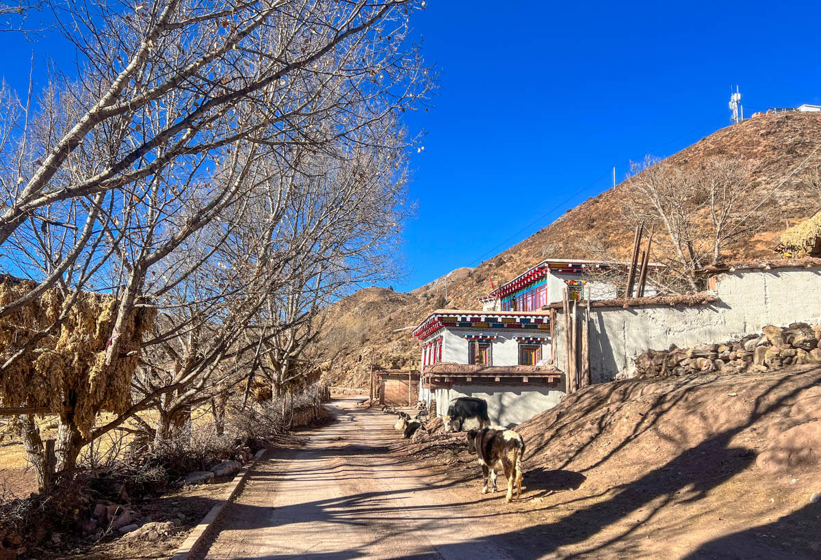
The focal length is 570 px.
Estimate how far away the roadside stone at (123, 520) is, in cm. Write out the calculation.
Endpoints: (112, 528), (133, 511)
Actual size ≈ 33.9 cm
Size in pixels = sqrt((133 - 112)^2 + (528 - 511)^2) = 27 px
Distance = focal length * actual size / size in pixels = 570 * 33.9 / 27 = 715.7 cm
